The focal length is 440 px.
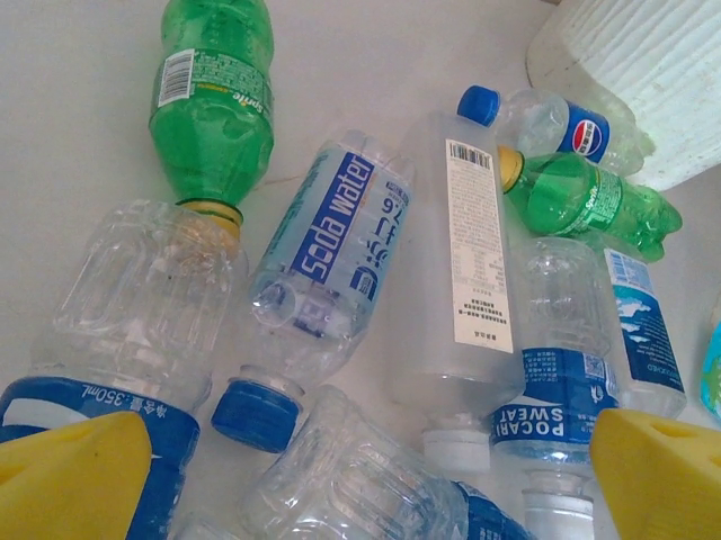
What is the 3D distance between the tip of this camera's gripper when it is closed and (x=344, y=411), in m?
0.08

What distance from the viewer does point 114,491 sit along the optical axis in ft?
0.27

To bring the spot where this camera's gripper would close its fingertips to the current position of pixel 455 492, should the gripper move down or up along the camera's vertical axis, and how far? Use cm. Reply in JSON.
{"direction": "down", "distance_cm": 5.4}

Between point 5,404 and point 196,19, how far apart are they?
193 mm

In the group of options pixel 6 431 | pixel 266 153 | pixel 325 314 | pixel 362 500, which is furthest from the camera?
pixel 266 153

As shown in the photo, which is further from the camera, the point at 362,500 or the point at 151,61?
the point at 151,61

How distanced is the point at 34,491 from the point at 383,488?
0.378 feet

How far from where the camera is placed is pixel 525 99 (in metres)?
0.33

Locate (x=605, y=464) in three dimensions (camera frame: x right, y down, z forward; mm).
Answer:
(49, 39, 89)

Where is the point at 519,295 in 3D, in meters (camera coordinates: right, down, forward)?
(0.089, 0.015, 0.247)

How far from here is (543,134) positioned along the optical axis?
0.33 metres

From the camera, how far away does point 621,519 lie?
84mm

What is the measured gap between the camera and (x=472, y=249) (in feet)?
0.75

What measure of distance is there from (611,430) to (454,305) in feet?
0.41

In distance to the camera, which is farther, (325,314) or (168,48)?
(168,48)

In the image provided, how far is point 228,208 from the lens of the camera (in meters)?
0.20

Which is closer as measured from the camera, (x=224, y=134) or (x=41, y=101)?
(x=224, y=134)

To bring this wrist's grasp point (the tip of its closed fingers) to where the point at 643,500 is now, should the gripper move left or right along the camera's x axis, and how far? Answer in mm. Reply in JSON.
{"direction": "right", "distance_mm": 48}

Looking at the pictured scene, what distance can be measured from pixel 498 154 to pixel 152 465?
248 millimetres

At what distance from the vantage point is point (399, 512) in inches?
6.06

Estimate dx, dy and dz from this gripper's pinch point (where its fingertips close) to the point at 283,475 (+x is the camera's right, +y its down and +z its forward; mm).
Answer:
(-28, 36, 58)

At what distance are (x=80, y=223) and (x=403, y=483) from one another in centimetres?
18.7

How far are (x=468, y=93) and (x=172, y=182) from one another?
227 mm

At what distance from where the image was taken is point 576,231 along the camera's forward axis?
12.34 inches

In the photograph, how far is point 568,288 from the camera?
24.5 centimetres

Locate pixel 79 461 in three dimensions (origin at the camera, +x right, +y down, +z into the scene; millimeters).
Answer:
(-48, 33, 74)

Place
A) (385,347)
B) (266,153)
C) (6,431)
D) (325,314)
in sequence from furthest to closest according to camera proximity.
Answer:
(385,347) → (266,153) → (325,314) → (6,431)
